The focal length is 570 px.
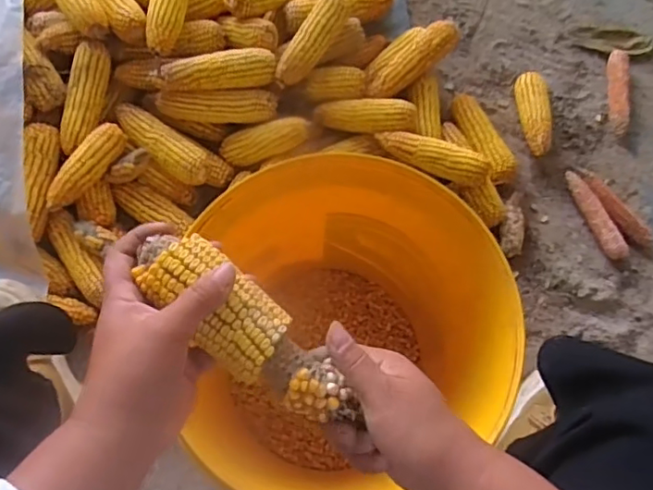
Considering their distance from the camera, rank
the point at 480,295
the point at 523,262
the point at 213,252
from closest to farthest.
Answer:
the point at 213,252, the point at 480,295, the point at 523,262

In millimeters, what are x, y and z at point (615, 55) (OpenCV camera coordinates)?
(480, -314, 954)

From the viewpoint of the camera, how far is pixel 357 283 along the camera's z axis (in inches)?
31.65

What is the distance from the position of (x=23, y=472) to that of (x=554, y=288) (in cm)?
73.8

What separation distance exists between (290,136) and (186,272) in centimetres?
50.0

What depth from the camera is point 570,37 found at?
1.00 meters

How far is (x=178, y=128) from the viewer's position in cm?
86.0

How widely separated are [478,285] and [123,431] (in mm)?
353

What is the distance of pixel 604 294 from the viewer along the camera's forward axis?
2.762ft

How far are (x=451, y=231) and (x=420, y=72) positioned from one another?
422 millimetres

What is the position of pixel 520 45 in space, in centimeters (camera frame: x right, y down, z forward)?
(33.7, -34.6, 99.9)

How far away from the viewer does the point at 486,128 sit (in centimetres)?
87.9

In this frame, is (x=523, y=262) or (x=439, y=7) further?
(x=439, y=7)

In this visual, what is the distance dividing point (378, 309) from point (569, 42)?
600 millimetres

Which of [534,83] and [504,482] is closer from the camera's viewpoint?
[504,482]

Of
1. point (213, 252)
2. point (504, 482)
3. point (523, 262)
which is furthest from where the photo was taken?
point (523, 262)

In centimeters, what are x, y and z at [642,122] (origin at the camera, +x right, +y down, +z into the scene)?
(51.6, -20.0, 94.0)

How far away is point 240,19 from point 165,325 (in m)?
0.68

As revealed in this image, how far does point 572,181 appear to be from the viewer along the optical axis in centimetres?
88.8

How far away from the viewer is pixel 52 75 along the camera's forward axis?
2.661 ft

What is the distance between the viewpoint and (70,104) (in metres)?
0.81

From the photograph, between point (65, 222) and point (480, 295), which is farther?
point (65, 222)

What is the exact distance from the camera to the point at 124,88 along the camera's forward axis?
873 mm
